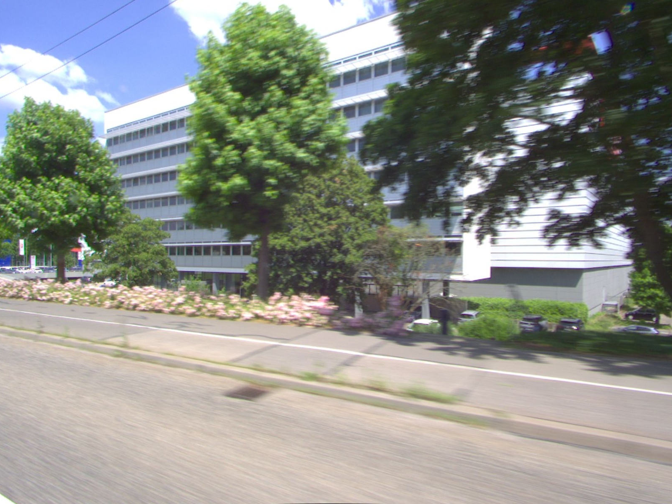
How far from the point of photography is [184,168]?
10898mm

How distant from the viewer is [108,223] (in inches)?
698

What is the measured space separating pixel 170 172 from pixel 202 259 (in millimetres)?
13739

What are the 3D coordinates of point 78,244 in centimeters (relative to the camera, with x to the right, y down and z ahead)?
(-1165, -33, 1844)

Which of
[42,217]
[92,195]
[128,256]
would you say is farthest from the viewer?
[128,256]

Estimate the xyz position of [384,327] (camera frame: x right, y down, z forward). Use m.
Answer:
(0.95, 1.45, 8.18)

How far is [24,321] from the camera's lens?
10.0 meters

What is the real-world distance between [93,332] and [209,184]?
4.23 meters

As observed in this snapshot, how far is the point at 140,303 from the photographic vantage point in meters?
11.9

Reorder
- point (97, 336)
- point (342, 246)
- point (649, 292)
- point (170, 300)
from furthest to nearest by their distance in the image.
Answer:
point (649, 292)
point (342, 246)
point (170, 300)
point (97, 336)

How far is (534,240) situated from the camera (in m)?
48.7

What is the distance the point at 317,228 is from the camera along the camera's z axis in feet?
78.6

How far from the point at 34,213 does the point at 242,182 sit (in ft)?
35.4

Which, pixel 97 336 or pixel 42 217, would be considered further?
pixel 42 217

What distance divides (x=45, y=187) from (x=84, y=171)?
5.11ft

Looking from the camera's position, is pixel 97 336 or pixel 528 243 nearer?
pixel 97 336

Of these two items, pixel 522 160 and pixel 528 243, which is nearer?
pixel 522 160

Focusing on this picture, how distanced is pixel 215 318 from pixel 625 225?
12134 mm

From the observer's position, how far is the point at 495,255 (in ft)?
168

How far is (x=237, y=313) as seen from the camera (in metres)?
10.1

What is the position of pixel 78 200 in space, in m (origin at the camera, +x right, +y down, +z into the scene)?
(-10.17, -1.95, 16.10)

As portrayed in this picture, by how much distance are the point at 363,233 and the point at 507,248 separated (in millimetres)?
31564

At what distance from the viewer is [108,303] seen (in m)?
12.6
